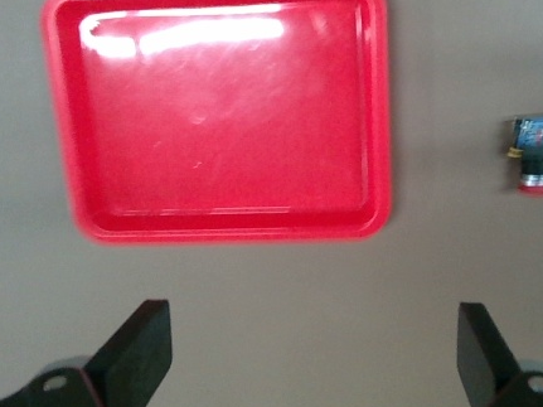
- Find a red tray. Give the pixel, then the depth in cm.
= (222, 110), 50.9 centimetres
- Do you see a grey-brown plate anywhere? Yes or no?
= no
